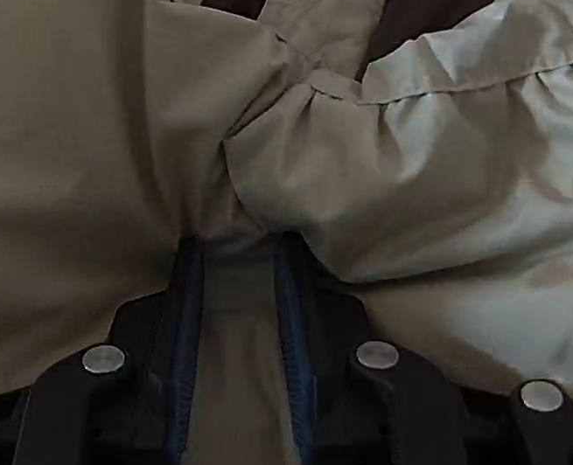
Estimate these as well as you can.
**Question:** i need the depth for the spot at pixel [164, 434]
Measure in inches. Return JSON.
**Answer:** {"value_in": 2.6}

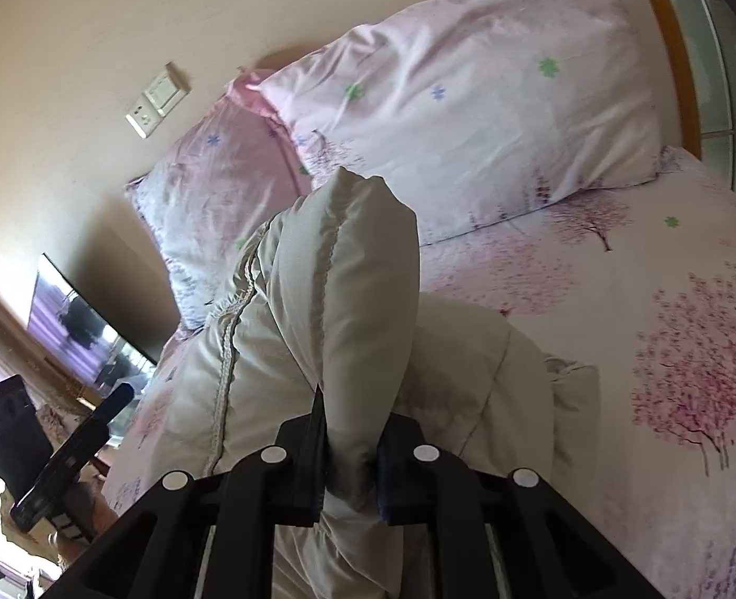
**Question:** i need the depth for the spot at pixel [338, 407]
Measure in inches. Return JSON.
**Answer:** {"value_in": 3.7}

